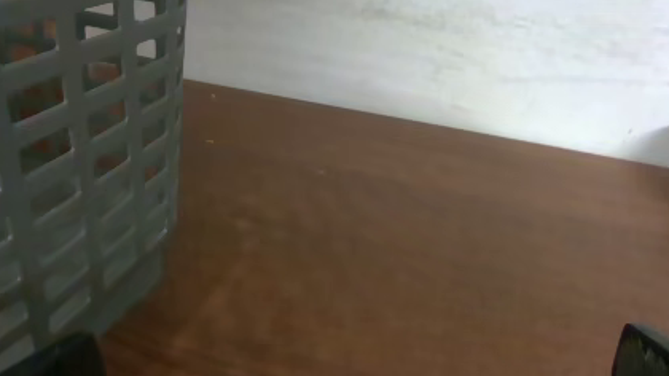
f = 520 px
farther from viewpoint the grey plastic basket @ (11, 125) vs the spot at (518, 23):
The spot at (518, 23).
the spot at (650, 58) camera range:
51.2 cm.
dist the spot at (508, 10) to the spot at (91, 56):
44.8 cm.
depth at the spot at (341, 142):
55.6 cm.
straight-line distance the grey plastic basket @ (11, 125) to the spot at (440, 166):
40.1 cm.
